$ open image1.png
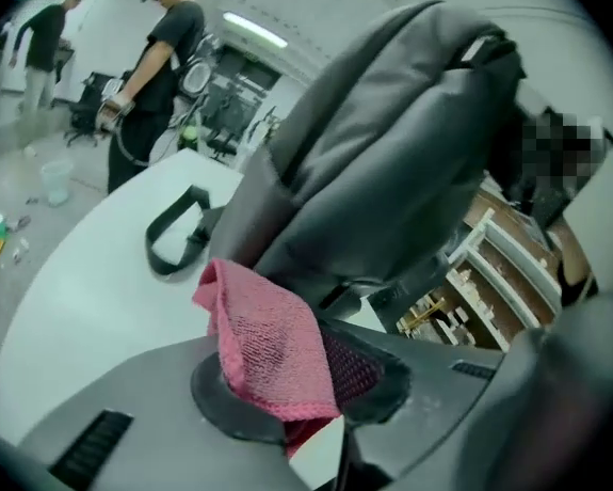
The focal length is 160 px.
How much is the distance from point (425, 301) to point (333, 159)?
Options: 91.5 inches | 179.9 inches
91.5 inches
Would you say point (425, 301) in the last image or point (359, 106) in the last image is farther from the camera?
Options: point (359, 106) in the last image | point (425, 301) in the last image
point (425, 301) in the last image
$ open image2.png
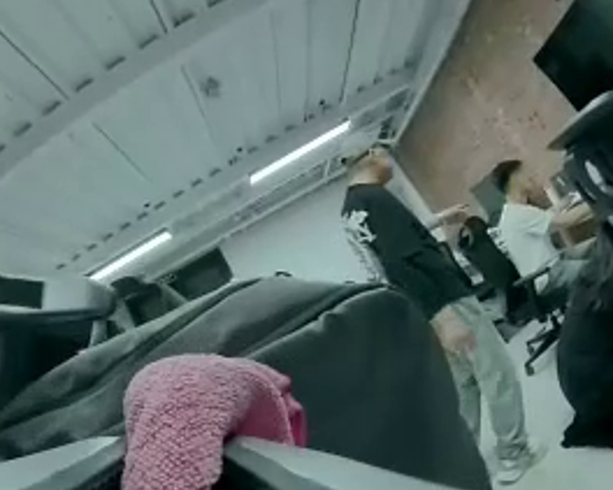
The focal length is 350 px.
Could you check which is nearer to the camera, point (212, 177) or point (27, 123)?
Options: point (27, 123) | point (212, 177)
point (27, 123)
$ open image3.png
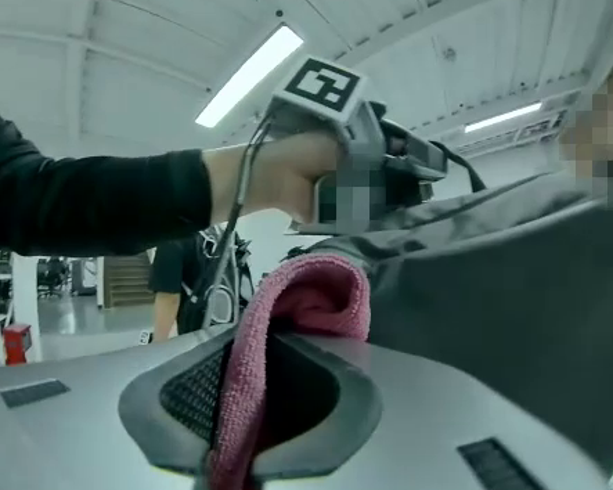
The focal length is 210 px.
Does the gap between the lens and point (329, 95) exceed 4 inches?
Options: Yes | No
Yes
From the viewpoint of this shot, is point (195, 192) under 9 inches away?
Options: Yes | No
Yes
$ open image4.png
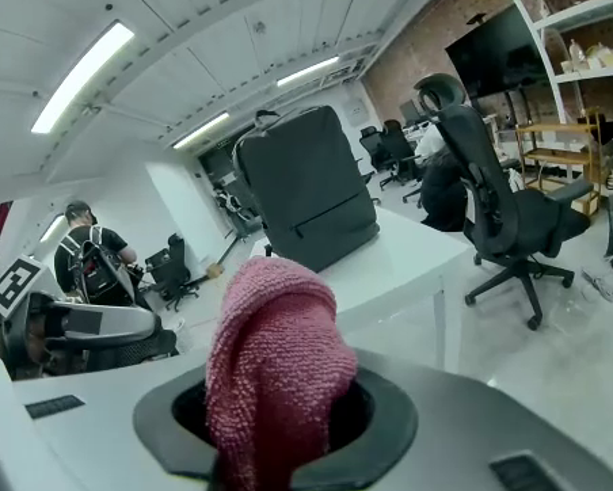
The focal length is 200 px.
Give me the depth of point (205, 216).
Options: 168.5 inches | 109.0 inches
168.5 inches
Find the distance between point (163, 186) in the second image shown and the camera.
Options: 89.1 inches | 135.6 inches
135.6 inches
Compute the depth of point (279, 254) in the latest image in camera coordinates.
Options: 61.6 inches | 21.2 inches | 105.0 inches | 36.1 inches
21.2 inches
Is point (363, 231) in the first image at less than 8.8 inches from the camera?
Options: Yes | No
Yes
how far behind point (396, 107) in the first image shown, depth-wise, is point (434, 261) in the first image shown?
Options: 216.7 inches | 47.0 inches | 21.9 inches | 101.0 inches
21.9 inches
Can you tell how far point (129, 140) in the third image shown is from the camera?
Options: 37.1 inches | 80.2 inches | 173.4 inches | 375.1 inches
80.2 inches
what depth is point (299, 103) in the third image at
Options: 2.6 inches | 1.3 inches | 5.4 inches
5.4 inches
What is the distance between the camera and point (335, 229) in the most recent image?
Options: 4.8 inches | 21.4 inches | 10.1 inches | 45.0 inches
21.4 inches
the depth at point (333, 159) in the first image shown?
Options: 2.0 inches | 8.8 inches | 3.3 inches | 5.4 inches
3.3 inches
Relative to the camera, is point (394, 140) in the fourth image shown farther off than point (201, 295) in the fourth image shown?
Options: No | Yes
No
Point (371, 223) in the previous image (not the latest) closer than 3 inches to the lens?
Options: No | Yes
No
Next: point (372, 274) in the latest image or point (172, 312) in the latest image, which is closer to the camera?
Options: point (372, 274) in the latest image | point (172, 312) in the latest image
point (372, 274) in the latest image
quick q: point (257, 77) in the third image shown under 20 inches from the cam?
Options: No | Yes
No
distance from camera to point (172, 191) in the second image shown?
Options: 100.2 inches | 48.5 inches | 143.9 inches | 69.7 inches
143.9 inches
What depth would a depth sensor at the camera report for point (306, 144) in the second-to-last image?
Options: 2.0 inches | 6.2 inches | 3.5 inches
6.2 inches
